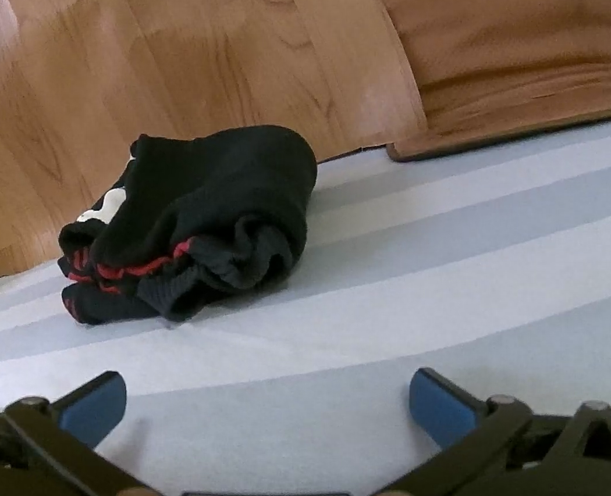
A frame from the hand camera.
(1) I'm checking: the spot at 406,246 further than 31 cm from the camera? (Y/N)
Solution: N
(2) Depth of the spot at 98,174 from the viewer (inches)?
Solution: 21.3 in
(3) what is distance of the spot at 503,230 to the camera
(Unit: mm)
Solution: 223 mm
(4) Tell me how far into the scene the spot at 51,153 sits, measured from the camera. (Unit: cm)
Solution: 52.2 cm
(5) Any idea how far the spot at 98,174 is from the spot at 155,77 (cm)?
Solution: 16.1 cm
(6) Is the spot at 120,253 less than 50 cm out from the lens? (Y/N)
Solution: Y
